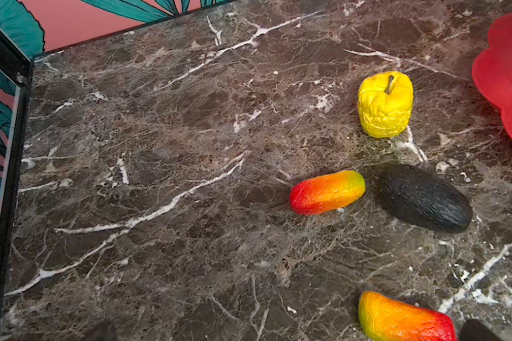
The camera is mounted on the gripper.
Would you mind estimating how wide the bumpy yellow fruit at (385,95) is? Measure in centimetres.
I'd say 5.8 centimetres.
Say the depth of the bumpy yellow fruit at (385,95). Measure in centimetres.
Its depth is about 37.0 centimetres.
